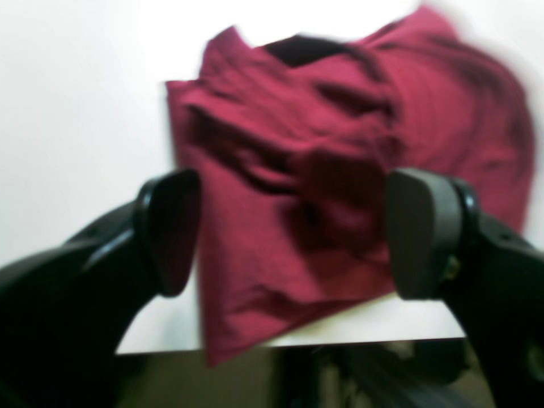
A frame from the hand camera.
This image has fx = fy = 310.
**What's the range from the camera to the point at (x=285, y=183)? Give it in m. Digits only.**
0.202

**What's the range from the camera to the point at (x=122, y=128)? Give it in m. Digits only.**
0.198

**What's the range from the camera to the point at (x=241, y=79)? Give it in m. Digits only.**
0.208

